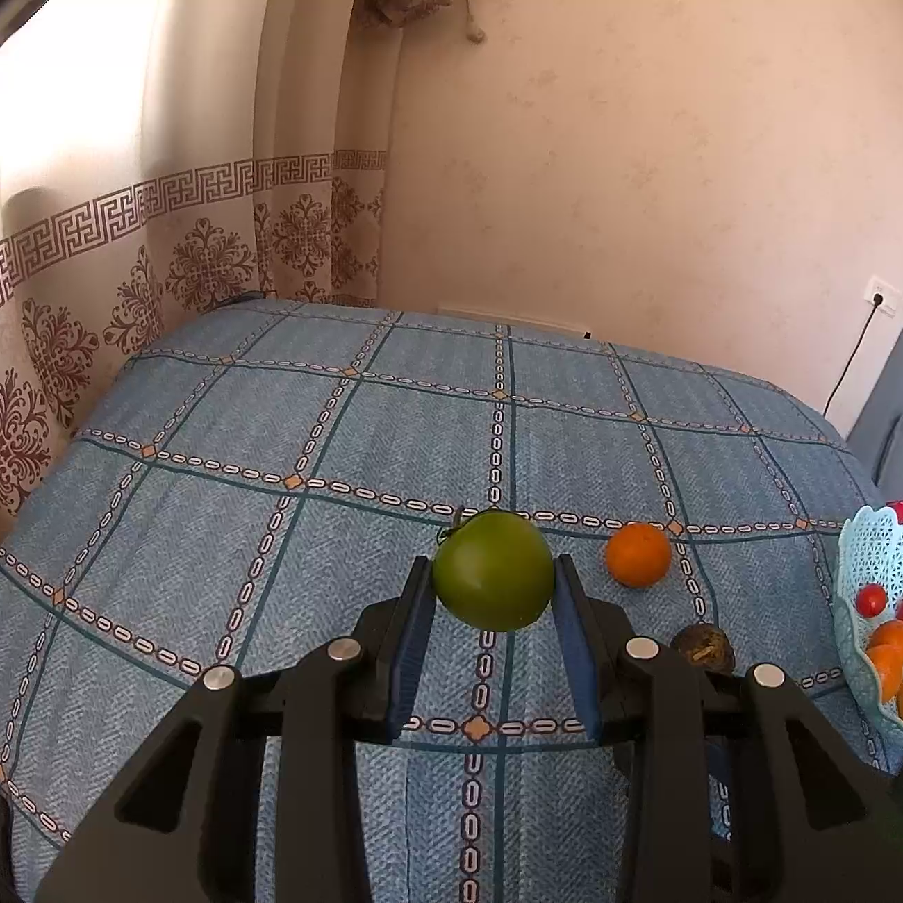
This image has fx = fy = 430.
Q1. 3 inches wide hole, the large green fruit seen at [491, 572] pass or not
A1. Yes.

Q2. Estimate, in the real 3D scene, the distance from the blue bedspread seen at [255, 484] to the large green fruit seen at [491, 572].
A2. They're about 7.8 inches apart.

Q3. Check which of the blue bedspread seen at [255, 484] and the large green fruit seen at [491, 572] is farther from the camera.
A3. It would be the blue bedspread.

